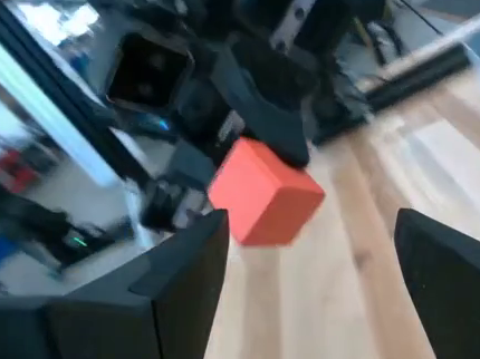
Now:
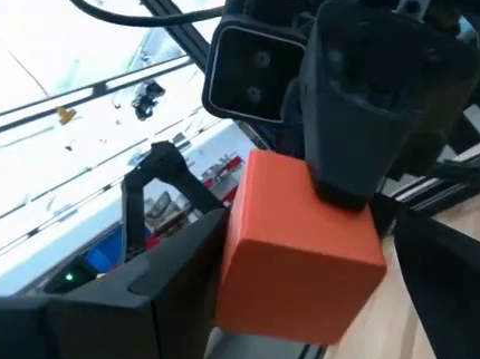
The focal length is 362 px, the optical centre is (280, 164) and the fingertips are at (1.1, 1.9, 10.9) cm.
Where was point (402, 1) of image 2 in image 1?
[273, 40]
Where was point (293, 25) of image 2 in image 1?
[172, 33]
